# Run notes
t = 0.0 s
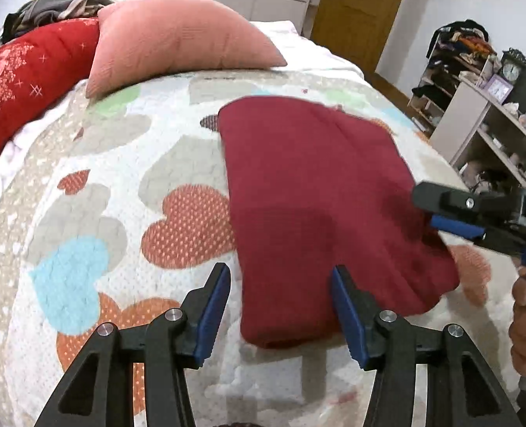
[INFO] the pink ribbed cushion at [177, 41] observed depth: 33 cm
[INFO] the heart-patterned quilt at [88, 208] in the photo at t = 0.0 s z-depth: 19 cm
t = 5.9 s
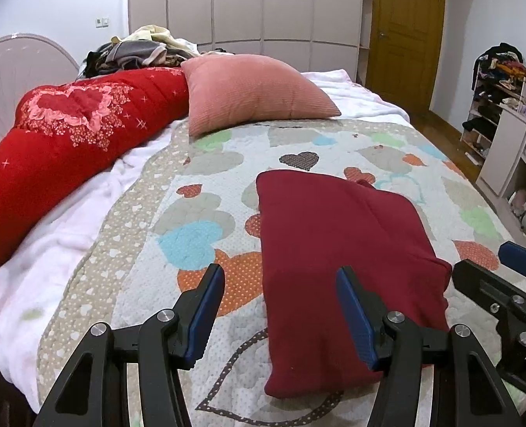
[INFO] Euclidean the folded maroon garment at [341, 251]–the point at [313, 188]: 10 cm
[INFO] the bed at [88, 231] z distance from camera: 32 cm
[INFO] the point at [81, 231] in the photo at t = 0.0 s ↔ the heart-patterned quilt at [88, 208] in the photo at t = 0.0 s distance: 3 cm
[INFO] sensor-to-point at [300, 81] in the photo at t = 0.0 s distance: 46 cm
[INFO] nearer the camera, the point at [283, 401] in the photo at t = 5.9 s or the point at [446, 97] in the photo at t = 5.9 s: the point at [283, 401] in the photo at t = 5.9 s
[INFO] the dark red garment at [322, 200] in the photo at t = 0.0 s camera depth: 17 cm
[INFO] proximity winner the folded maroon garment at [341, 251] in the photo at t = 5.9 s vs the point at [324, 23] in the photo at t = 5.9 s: the folded maroon garment at [341, 251] in the photo at t = 5.9 s
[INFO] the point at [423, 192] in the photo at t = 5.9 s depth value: 36 cm
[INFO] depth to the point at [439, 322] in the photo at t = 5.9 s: 14 cm
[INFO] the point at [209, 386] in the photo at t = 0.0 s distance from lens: 12 cm
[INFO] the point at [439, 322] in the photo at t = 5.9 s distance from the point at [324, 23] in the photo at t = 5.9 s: 220 cm
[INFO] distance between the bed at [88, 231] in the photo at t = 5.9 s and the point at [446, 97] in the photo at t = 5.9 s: 336 cm
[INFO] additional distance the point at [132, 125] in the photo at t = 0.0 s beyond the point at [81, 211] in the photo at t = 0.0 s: 10 cm
